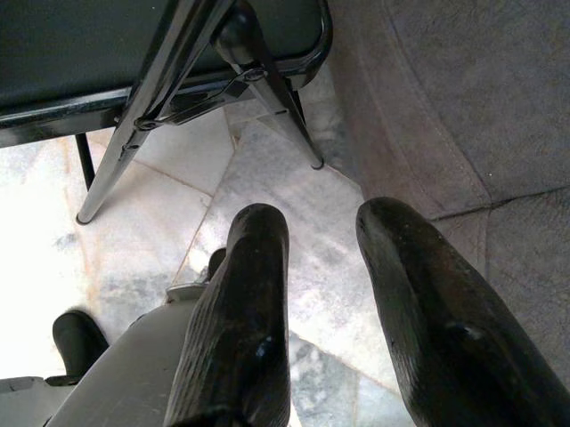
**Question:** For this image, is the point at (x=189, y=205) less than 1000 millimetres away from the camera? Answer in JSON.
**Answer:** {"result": true}

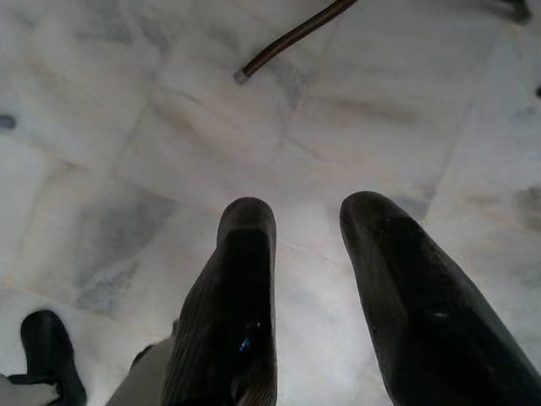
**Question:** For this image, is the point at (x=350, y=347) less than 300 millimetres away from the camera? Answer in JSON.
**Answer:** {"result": false}

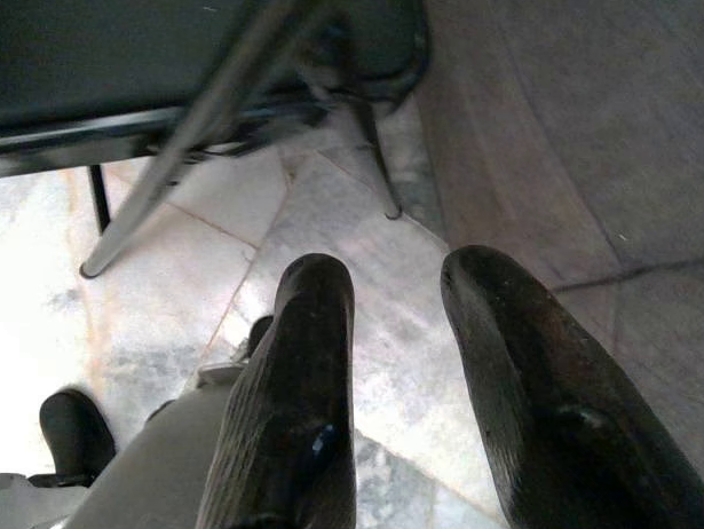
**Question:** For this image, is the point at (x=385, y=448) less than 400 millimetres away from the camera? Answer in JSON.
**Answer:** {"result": false}

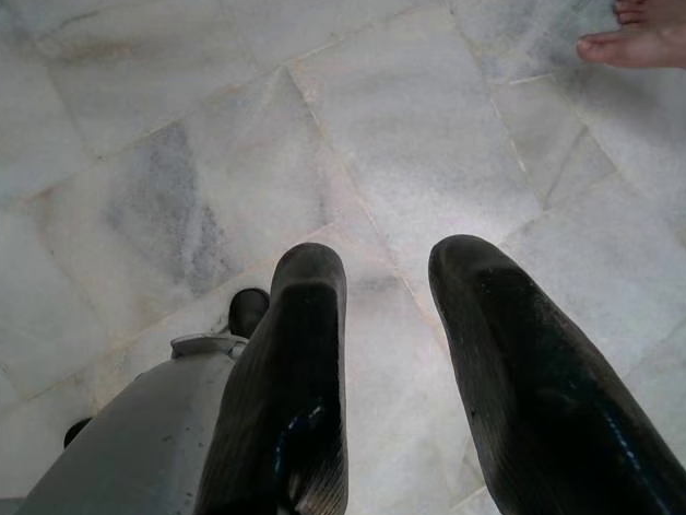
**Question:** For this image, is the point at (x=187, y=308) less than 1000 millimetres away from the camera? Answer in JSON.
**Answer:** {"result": true}

